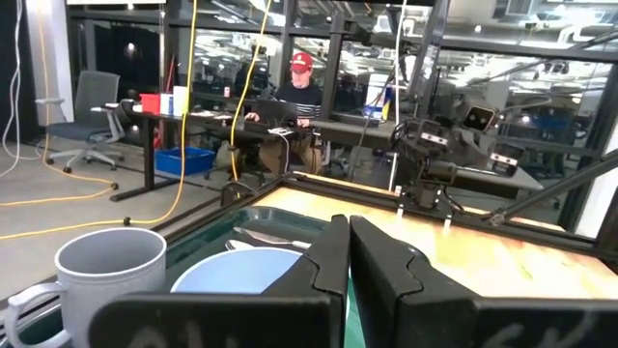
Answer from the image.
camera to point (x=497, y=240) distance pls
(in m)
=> The camera is 0.67 metres from point (x=497, y=240).
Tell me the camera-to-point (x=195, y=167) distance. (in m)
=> 3.47 metres, roughly.
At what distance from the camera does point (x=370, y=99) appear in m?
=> It's about 1.45 metres away.
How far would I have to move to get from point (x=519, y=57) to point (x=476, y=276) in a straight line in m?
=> roughly 3.39 metres
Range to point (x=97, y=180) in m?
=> It's about 3.14 metres away.
